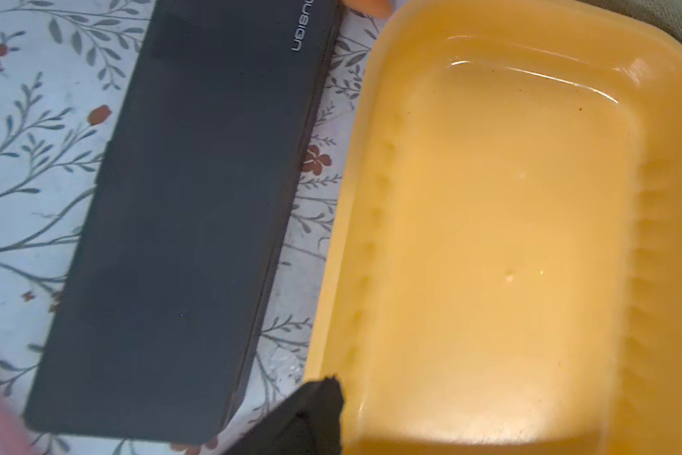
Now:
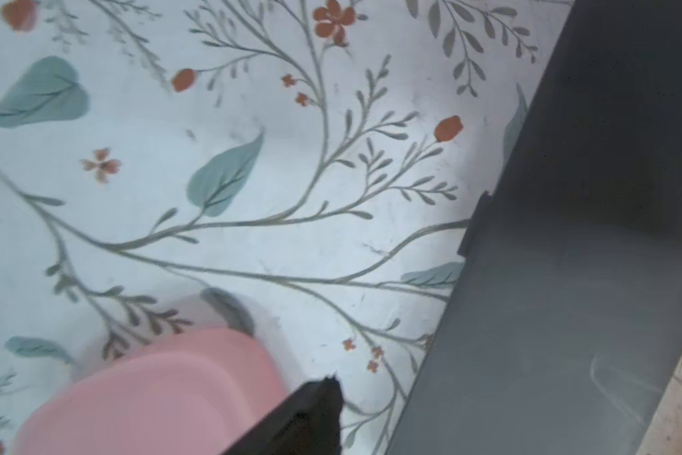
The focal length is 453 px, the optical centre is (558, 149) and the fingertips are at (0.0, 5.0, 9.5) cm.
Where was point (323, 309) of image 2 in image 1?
[0, 272]
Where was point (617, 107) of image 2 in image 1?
[196, 65]
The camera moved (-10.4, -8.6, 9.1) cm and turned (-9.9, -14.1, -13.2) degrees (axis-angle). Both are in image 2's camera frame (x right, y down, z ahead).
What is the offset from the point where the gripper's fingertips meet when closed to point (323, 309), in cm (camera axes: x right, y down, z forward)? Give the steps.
Same point in image 1: (0, 272)
Lens distortion: small
With the camera's turn undone = (0, 272) rotated by (9.9, 14.1, 13.2) degrees = (219, 84)
Parallax in y = 84 - 309 = -225 px
Pixels from centre = 84 - 149 = -65 px
Depth = (focal length × move down - pixels from centre × move ahead) / parallax = (453 × (-8.6) - (-65) × 9.1) / (-225) = (-3895.8 - (-591.5)) / (-225) = -3304.3 / (-225) = 14.7 cm
Right of the camera ≈ -7.6 cm
Down from the camera ≈ 4.9 cm
From the fingertips = (right, down, depth) - fingertips = (-7.6, 4.9, 14.7) - (0.0, 5.0, 9.5) = (-7.6, -0.1, 5.2) cm
Would the fingertips close on that exact spot? no
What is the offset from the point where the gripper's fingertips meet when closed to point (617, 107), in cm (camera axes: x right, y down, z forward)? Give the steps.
Same point in image 1: (196, 65)
Lens distortion: small
With the camera's turn undone = (196, 65) rotated by (9.9, 14.1, 13.2) degrees = (369, -64)
Parallax in x = 369 - 617 = -248 px
Pixels from centre = 369 - 558 = -189 px
Depth = (focal length × move right - pixels from centre × move ahead) / parallax = (453 × (-10.4) - (-189) × 9.1) / (-248) = (-4711.2 - (-1719.9)) / (-248) = -2991.3 / (-248) = 12.1 cm
Right of the camera = (x - centre x) × depth / focal length = (617 - 558) × 12.1 / 453 = 1.6 cm
Down from the camera = (y - centre y) × depth / focal length = (107 - 149) × 12.1 / 453 = -1.1 cm
From the fingertips = (right, down, depth) - fingertips = (1.6, -1.1, 12.1) - (0.0, 5.0, 9.5) = (1.6, -6.1, 2.6) cm
Would the fingertips close on that exact spot? no
